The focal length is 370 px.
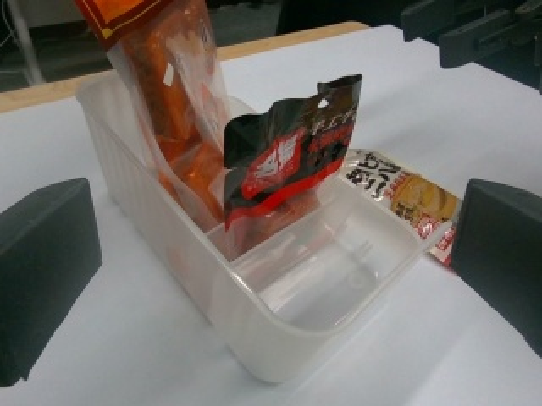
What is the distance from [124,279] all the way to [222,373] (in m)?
0.093

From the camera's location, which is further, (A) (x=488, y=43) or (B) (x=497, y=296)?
(A) (x=488, y=43)

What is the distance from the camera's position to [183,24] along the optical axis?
20.7cm

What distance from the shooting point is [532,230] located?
0.236ft

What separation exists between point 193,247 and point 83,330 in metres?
0.103

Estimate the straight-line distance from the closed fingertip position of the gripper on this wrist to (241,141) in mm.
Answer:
51

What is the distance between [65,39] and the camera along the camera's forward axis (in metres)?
1.875

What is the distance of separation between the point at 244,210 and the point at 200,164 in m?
0.045

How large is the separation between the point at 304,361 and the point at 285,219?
0.082 metres

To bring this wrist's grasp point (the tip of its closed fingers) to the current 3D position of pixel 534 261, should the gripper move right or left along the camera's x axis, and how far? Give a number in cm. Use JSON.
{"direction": "right", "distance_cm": 5.2}

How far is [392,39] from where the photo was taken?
0.658 m

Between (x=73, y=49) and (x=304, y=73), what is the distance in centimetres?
182.5

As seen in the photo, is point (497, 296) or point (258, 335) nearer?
point (497, 296)

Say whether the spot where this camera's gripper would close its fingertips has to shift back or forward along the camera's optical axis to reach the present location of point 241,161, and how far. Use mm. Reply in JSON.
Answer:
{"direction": "forward", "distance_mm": 54}

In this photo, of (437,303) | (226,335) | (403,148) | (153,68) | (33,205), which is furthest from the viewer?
(403,148)

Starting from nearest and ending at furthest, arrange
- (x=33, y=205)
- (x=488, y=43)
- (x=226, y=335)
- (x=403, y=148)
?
(x=33, y=205) → (x=226, y=335) → (x=488, y=43) → (x=403, y=148)

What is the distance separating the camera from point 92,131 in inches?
9.79

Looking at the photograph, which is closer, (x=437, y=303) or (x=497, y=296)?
(x=497, y=296)

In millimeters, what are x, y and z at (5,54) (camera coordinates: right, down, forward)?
(-1304, -729, 1722)

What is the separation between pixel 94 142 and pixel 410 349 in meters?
0.262

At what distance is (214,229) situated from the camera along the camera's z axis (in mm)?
215

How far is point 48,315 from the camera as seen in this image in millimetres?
68

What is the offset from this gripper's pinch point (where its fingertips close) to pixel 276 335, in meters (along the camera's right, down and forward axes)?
(0.004, 0.061, 0.048)

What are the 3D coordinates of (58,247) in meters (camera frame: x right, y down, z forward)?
(-0.043, 0.009, 0.072)

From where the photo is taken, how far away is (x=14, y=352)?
0.059 meters

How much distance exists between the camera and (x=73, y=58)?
178.7cm

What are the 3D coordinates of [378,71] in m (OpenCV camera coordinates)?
(0.158, -0.194, 0.553)
